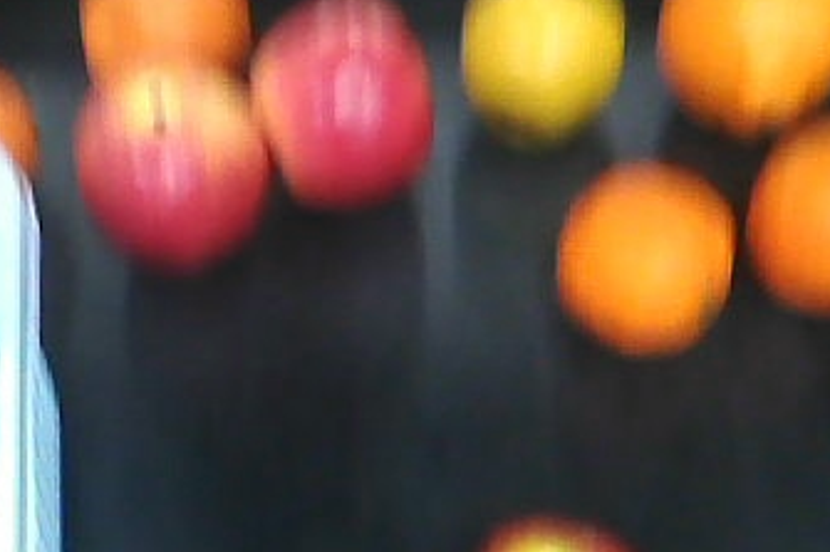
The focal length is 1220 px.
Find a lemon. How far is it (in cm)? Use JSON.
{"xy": [543, 13], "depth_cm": 60.9}
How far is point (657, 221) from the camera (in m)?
0.533
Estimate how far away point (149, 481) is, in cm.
56.6
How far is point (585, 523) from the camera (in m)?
0.527
